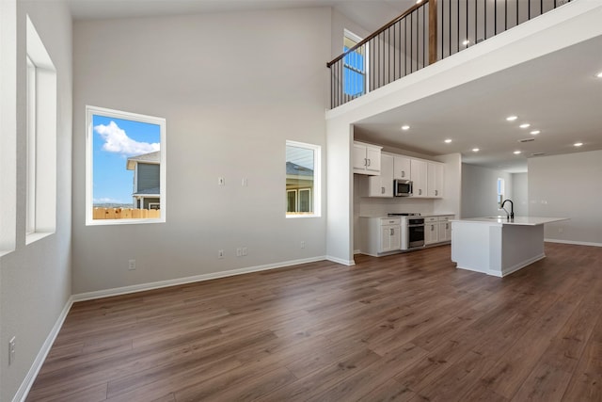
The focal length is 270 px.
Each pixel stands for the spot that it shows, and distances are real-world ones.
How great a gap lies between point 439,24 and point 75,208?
8.52m

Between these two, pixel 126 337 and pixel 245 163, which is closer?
pixel 126 337

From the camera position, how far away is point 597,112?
13.8ft

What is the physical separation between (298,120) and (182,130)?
80.4 inches

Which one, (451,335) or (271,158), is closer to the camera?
(451,335)

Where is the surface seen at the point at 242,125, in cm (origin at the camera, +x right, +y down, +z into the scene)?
(-94, -120, 432)

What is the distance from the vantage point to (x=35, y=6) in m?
1.89

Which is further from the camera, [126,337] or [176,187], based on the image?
[176,187]

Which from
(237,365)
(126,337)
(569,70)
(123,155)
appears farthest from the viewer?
(123,155)

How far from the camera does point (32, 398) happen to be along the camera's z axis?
5.32 feet

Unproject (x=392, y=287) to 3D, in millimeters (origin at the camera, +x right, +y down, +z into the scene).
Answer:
(1241, 1171, 3672)

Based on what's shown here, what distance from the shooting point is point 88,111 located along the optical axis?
128 inches

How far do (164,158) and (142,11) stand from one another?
6.03 feet

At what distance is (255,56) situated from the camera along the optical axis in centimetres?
448

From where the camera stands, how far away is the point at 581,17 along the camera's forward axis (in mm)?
2354

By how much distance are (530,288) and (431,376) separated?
2.85 metres

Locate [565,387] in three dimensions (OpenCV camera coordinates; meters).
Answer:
(1.66, 1.17, 1.71)

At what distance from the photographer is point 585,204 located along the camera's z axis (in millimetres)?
7363

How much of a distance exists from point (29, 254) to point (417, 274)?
4.51m

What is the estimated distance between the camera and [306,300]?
3.19m

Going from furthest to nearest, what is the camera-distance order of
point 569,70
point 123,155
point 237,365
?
point 123,155 → point 569,70 → point 237,365

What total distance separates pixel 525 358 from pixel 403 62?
7857 mm

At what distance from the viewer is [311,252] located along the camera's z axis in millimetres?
5137
